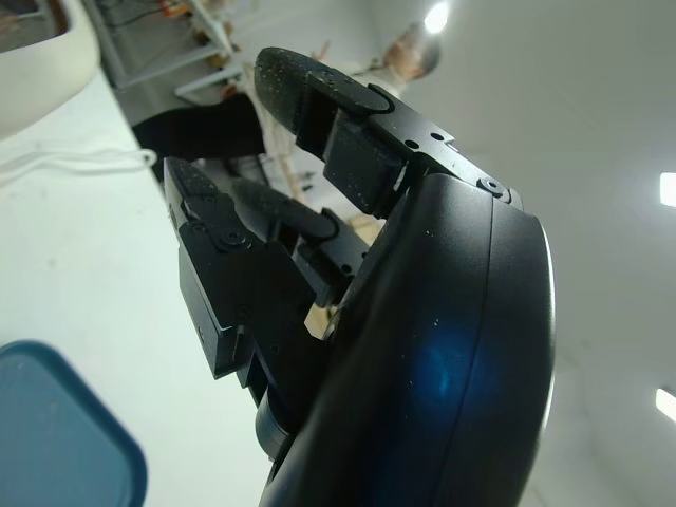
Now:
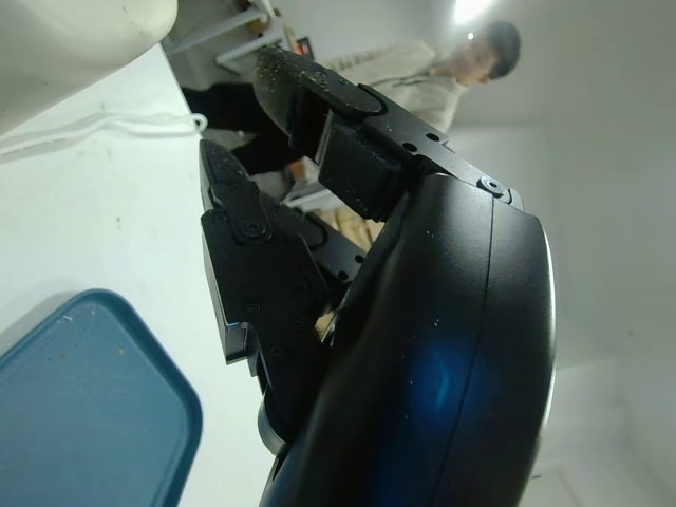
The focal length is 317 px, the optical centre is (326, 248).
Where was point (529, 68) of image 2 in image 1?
[472, 100]
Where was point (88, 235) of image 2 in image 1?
[16, 281]
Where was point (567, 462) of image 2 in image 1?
[540, 473]
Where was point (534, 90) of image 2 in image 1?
[478, 120]
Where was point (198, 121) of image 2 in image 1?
[146, 157]
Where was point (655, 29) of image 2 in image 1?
[581, 62]
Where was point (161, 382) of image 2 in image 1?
[99, 437]
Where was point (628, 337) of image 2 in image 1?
[582, 344]
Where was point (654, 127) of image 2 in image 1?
[585, 150]
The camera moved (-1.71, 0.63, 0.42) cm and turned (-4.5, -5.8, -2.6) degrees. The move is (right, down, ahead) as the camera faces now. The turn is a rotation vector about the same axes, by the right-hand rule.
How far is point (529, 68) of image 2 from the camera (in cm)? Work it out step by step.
Match in image 1: (472, 100)
Lens distortion: small
Corrected for the turn = (472, 100) rotated by (4.5, 5.8, 2.6) degrees = (528, 67)
Shift in x = 528 - 529 = -1 px, too small to triangulate
Depth by eye: about 227.9 cm
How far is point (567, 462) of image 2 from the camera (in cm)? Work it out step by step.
Match in image 1: (540, 473)
Lens distortion: small
Corrected for the turn = (540, 473) rotated by (4.5, 5.8, 2.6) degrees = (566, 462)
Shift in x = 566 - 567 = -1 px, too small to triangulate
Depth by eye: about 240.8 cm
